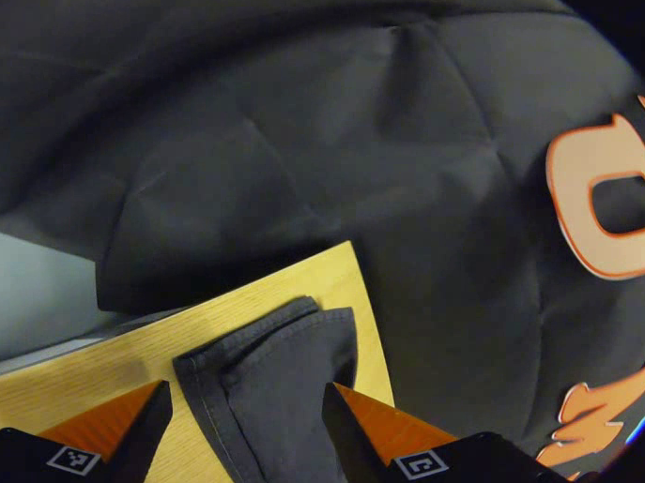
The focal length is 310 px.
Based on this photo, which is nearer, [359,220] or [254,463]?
[254,463]

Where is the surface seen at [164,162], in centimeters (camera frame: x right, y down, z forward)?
(-31.2, -19.1, 53.4)

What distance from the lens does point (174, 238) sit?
0.608 metres

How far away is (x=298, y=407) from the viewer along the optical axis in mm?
287

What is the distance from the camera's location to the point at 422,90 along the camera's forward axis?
46.6cm

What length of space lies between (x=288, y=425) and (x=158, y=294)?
555mm

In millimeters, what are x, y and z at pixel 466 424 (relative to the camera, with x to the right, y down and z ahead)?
(378, 463, 529)

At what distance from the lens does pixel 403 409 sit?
640mm

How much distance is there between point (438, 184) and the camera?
537 mm

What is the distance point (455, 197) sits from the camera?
53.0cm

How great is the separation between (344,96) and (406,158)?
0.576 feet

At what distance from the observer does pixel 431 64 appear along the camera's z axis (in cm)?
43.1

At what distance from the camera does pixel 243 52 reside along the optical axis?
38.3cm

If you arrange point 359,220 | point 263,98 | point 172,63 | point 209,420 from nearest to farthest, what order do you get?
point 209,420 < point 172,63 < point 263,98 < point 359,220

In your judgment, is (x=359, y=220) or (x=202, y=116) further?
(x=359, y=220)

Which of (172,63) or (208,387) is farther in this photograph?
(172,63)

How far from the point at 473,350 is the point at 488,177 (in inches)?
14.83

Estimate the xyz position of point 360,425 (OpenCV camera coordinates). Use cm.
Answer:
(2.1, 8.3, 10.1)

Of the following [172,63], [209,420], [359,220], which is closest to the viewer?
[209,420]

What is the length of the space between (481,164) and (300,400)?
518 millimetres

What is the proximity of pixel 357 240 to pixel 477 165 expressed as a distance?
0.313 metres

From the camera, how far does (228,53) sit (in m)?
0.370

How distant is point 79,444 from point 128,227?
2.102 feet
